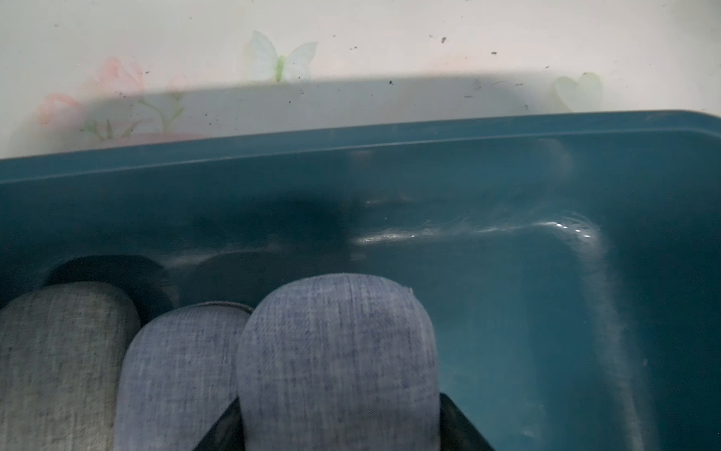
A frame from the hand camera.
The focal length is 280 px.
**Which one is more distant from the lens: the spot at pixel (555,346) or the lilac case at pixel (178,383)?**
The spot at pixel (555,346)

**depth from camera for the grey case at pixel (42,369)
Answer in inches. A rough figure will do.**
Roughly 4 in

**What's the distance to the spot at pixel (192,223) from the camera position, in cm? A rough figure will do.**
Roughly 12 cm

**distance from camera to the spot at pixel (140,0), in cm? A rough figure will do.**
Roughly 17 cm

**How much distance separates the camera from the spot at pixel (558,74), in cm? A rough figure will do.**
Roughly 19 cm

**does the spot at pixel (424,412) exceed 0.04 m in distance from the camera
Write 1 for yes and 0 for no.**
1

